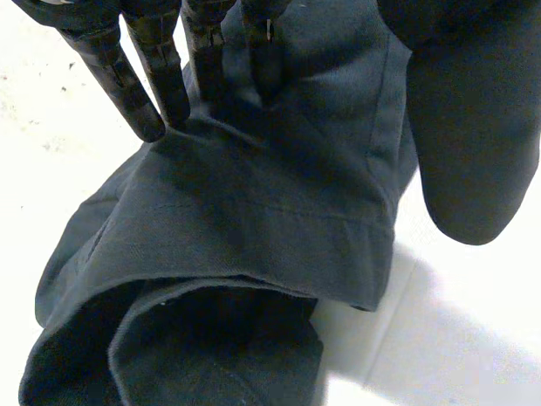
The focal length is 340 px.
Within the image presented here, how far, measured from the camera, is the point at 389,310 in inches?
9.85

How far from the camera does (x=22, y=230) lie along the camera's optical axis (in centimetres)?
50.6

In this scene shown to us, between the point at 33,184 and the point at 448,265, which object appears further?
the point at 33,184

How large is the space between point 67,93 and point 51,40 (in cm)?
7.7

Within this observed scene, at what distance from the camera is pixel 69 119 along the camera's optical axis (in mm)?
532

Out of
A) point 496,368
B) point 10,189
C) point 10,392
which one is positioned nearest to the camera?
point 496,368

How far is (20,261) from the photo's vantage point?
50.7cm

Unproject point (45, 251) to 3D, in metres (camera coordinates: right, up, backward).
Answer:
(-0.348, -0.075, -0.526)

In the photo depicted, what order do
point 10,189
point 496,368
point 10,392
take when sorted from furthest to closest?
point 10,189 > point 10,392 > point 496,368

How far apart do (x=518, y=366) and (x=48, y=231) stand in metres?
0.59

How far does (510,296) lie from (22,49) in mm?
643

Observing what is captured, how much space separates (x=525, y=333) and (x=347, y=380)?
0.376 feet

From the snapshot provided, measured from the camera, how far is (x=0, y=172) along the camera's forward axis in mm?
484

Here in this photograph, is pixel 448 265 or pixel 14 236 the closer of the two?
pixel 448 265

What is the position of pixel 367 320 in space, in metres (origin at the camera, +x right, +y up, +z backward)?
(0.072, -0.087, -0.252)

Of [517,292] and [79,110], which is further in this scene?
[79,110]

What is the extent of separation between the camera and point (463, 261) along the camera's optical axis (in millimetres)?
247

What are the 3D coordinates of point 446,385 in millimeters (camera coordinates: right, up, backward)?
(109, -113, -209)

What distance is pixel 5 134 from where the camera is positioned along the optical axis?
484 millimetres

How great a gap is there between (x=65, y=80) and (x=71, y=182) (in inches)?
6.20

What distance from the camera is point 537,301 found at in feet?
0.71

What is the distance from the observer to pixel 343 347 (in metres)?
0.25

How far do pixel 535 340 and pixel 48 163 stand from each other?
23.91 inches
